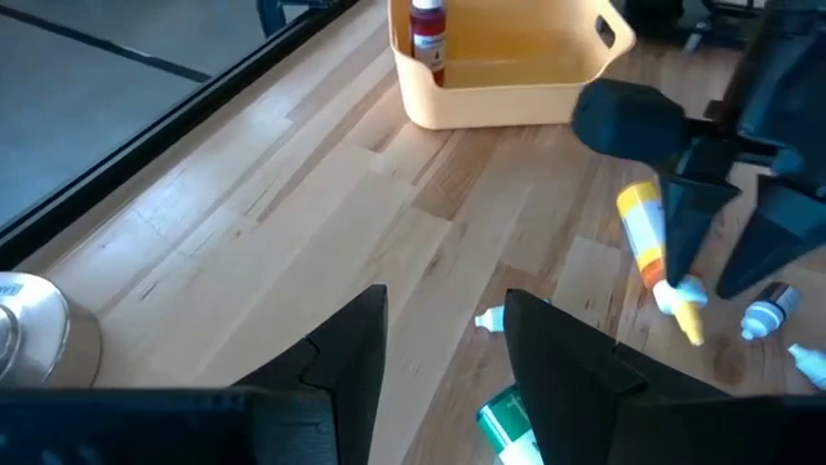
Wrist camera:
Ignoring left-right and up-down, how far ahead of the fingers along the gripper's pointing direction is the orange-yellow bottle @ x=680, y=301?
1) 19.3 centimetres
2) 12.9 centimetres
2
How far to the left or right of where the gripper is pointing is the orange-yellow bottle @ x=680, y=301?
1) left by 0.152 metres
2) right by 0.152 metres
2
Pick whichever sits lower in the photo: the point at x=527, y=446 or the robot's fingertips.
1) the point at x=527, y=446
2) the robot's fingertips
1
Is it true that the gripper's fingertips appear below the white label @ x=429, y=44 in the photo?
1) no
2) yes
2
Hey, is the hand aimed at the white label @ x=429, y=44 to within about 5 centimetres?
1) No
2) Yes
1
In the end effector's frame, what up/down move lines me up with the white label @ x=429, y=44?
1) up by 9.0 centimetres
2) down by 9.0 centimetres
1
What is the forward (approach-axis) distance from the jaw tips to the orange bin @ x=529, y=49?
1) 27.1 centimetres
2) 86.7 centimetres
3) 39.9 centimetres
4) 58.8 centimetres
3
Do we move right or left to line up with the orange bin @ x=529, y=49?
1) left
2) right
2
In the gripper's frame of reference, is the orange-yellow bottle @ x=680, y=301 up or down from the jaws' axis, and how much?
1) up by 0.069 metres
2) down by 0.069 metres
2
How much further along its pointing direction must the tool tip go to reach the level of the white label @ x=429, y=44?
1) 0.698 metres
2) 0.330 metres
2
